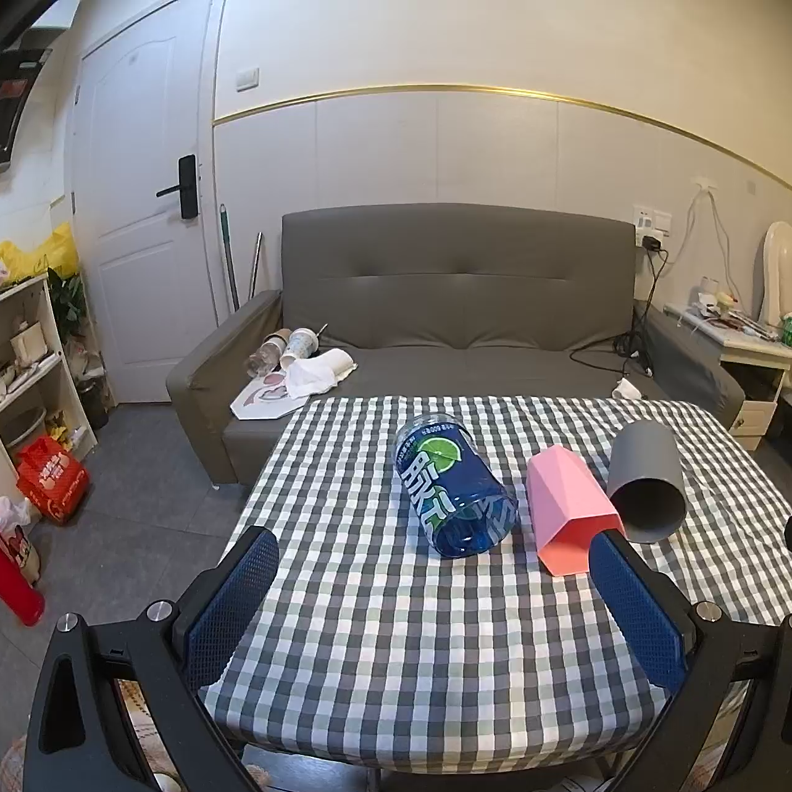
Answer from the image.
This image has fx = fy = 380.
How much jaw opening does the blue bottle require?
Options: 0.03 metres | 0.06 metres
0.06 metres
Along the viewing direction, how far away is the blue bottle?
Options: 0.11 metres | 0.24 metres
0.24 metres
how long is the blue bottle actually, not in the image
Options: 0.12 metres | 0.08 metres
0.12 metres
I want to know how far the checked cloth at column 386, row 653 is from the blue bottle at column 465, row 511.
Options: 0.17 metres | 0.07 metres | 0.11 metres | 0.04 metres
0.11 metres
